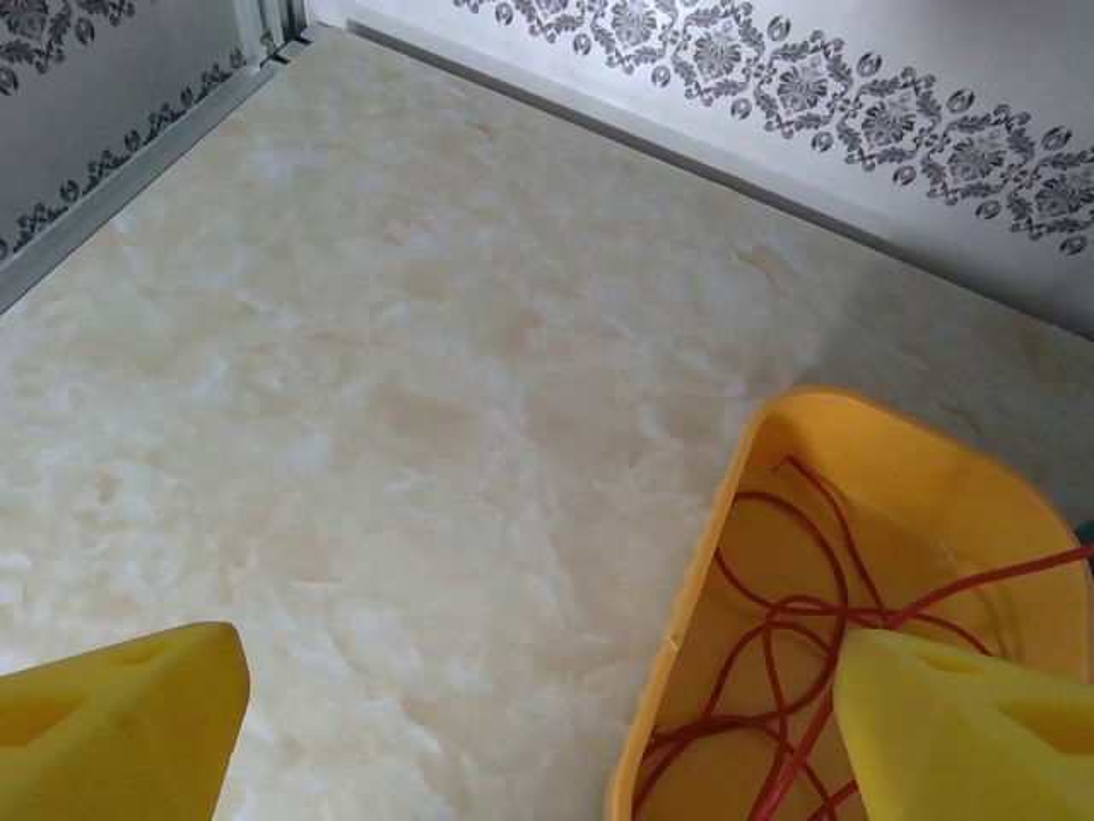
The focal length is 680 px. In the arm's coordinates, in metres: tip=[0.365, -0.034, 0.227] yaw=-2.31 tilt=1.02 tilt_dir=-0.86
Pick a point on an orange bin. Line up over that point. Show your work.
Orange bin: at (935, 513)
Going straight down, the gripper lands at: (433, 768)
Offset right in the picture ≈ 0.240 m
Offset up in the picture ≈ 0.118 m
Picture right, in the arm's axes = (cos(yaw), sin(yaw)) = (cos(-2.31), sin(-2.31)) = (-0.674, -0.739)
Picture up, in the arm's axes = (-sin(yaw), cos(yaw)) = (0.739, -0.674)
Move = offset right × picture right + offset up × picture up = 0.240 × (-0.674, -0.739) + 0.118 × (0.739, -0.674) = (-0.075, -0.257) m
Goal = tip + move = (0.365, -0.034) + (-0.075, -0.257) = (0.290, -0.291) m
Distance to move = √((-0.075)² + (-0.257)²) = 0.268 m
Lined up already (within 0.02 m)? 0.268 ≥ 0.02, so no
